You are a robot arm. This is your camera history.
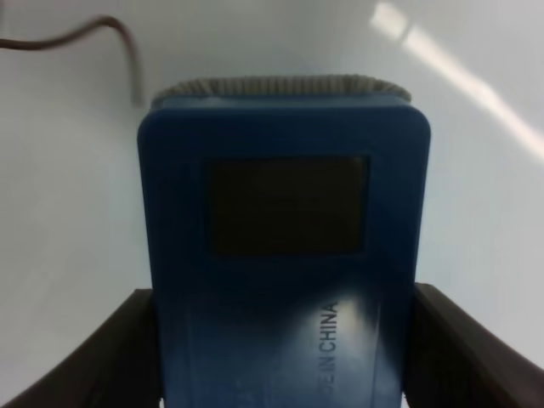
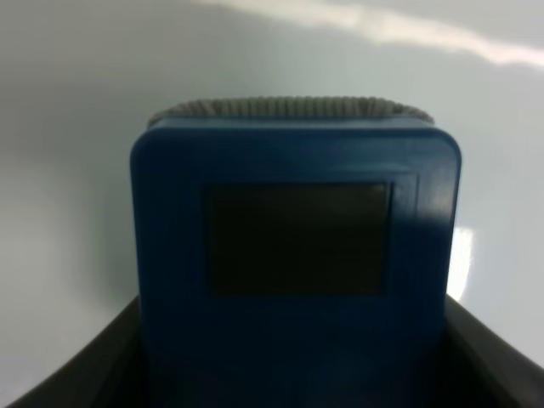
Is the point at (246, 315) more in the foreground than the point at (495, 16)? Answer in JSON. {"result": true}
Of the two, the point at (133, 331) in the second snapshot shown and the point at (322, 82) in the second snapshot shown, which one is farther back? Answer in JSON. {"result": "point at (322, 82) in the second snapshot shown"}
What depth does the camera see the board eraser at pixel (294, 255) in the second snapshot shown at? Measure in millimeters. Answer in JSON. {"result_mm": 86}
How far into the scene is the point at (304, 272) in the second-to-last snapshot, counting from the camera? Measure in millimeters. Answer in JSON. {"result_mm": 98}
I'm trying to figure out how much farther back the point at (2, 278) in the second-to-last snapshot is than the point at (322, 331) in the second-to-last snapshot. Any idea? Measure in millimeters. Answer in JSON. {"result_mm": 76}
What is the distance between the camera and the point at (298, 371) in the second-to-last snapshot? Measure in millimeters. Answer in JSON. {"result_mm": 105}
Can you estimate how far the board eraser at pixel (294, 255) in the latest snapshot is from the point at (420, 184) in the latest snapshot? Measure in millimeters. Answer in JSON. {"result_mm": 23}
